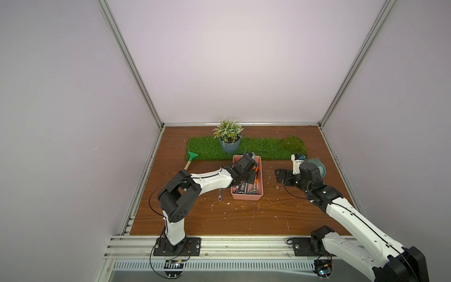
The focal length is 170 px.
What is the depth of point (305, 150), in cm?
104.1
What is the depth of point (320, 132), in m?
1.209
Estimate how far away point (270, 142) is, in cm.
110.3
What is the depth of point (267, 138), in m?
1.120
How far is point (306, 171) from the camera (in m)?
0.615
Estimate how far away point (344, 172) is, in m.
1.035
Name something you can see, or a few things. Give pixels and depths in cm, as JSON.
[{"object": "potted plant in grey pot", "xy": [228, 131], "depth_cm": 94.7}]
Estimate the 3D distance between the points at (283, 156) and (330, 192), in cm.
47.0
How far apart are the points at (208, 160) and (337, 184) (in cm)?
74.2
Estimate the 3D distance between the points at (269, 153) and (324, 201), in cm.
51.7
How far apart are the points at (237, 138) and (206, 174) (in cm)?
43.3
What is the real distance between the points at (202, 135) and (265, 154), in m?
0.434
